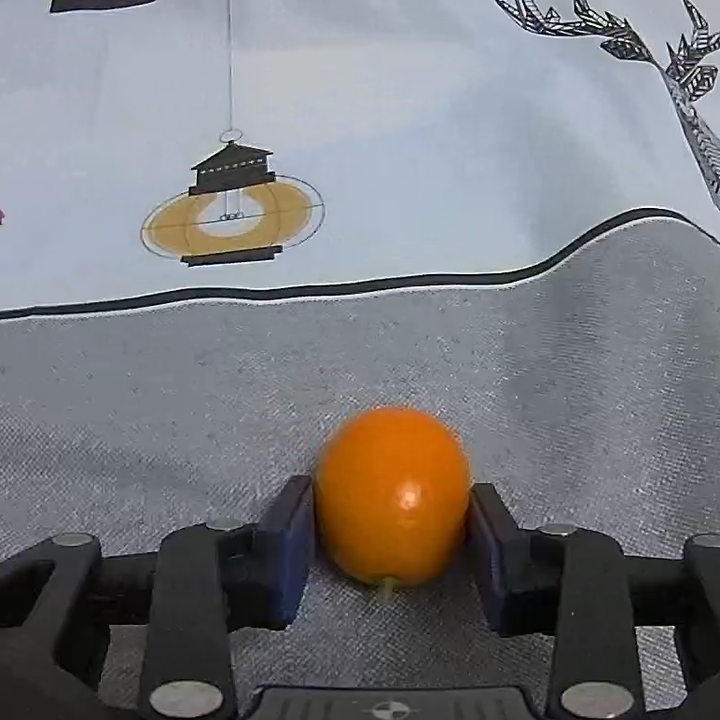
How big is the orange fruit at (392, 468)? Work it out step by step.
Physical size ~ 3.4 cm
Edge pixels: (387, 581), (396, 408)
Size in the image = sqrt((396 - 387)**2 + (581 - 408)**2) = 173 px
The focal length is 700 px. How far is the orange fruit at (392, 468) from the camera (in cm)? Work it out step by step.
Depth = focal length * physical size / size in the image = 700 * 3.4 / 173 = 13.8 cm
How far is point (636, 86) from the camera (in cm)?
30.8
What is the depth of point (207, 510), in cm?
15.9
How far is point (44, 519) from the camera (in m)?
0.152
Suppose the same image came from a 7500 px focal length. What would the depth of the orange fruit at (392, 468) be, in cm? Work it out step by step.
Depth = focal length * physical size / size in the image = 7500 * 3.4 / 173 = 147.4 cm
